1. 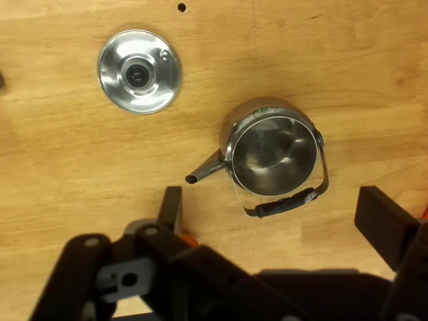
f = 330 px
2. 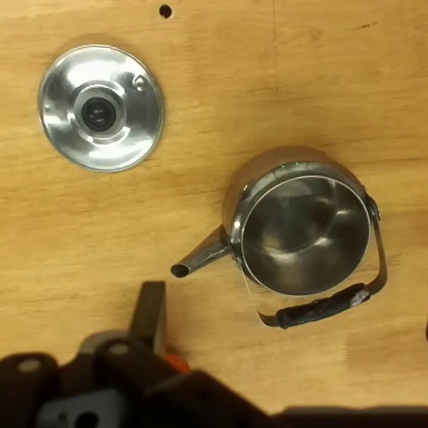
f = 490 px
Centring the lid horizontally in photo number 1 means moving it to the right.
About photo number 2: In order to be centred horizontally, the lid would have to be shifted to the right.
